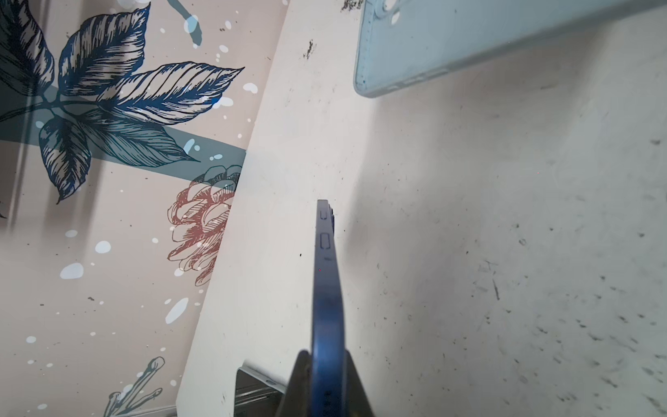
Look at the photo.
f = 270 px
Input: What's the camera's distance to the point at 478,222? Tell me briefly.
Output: Looks like 7.5 inches.
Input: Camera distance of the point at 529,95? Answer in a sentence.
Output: The depth is 7.1 inches.
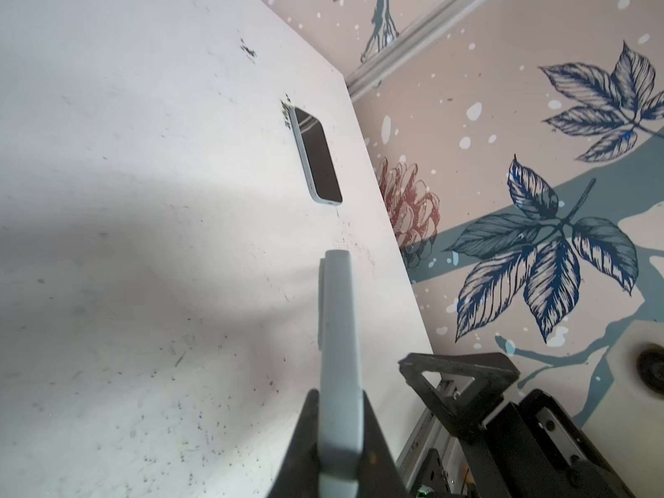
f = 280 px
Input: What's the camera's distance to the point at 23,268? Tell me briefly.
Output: Looks like 6.1 inches.
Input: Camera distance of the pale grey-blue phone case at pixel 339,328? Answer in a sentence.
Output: The depth is 3.3 inches.
